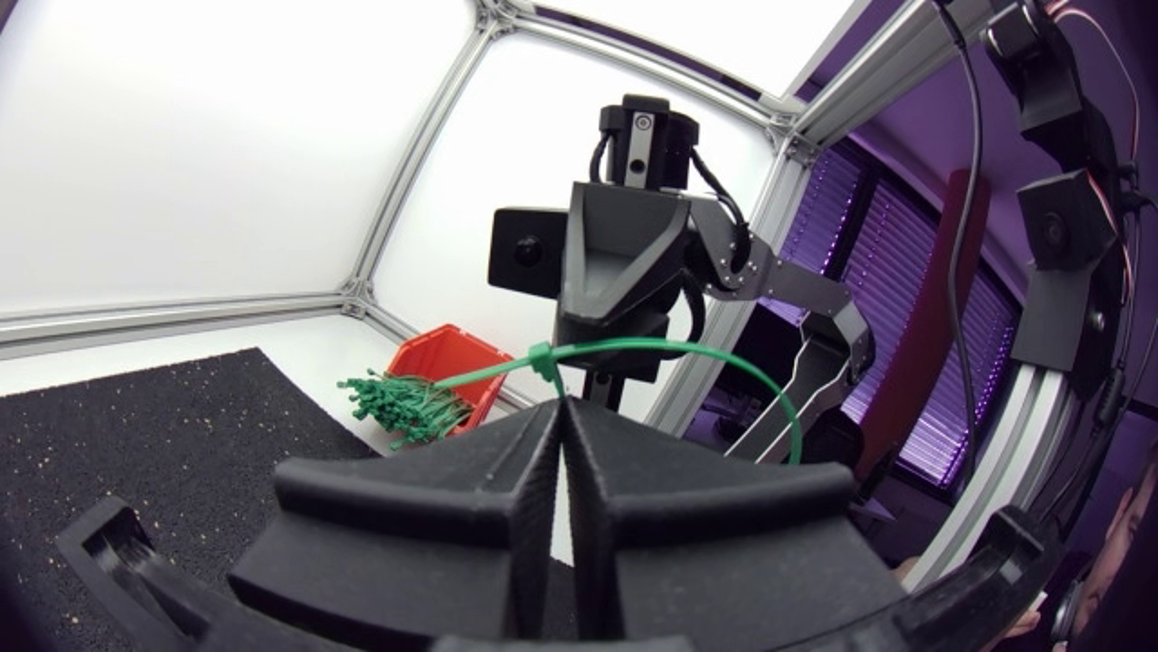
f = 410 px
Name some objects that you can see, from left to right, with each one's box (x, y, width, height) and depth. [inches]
- red plastic bin: [387, 324, 125, 111]; 28.4 in
- black foam mat: [543, 558, 36, 83]; 14.3 in

